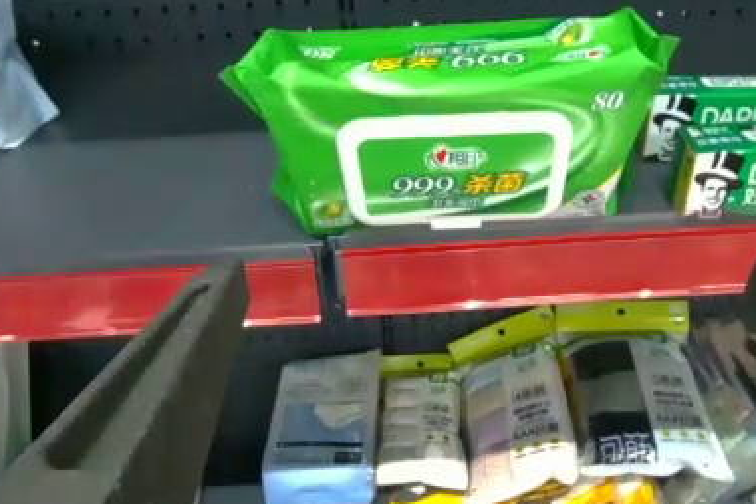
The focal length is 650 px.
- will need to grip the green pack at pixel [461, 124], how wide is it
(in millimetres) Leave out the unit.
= 106
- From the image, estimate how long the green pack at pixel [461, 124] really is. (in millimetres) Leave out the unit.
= 187
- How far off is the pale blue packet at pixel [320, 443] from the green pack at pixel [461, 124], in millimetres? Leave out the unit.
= 498
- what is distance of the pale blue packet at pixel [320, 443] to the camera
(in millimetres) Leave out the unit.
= 724
